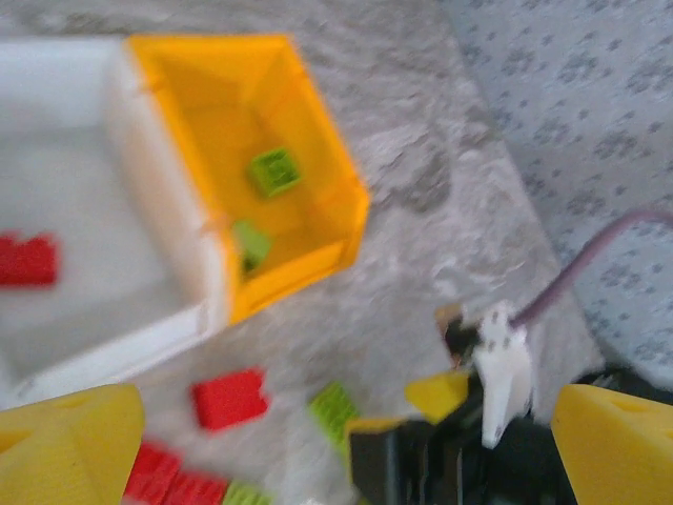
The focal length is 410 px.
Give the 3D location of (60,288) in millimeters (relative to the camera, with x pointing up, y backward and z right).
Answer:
(-22, -251, -173)

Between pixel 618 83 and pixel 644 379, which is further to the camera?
pixel 618 83

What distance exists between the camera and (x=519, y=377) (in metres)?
0.23

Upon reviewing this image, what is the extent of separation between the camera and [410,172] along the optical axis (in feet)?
1.50

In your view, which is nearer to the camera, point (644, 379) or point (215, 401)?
point (644, 379)

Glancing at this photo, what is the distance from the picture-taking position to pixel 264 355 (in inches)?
12.27

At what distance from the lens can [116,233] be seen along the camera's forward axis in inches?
10.89

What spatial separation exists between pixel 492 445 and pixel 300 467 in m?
0.15

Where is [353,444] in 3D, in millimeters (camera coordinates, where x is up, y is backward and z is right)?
(-118, -253, 8)

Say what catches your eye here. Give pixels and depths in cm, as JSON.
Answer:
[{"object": "single brick", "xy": [26, 260], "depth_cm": 22.1}]

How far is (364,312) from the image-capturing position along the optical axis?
371 millimetres

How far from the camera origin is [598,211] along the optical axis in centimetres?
58.1

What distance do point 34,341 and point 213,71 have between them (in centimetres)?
20.9

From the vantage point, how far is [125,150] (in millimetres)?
273

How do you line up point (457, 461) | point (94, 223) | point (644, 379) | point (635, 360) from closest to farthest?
point (644, 379) < point (457, 461) < point (94, 223) < point (635, 360)

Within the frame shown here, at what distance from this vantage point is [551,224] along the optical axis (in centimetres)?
63.6

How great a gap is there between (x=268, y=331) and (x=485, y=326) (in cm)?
16.4

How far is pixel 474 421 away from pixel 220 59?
28.4cm
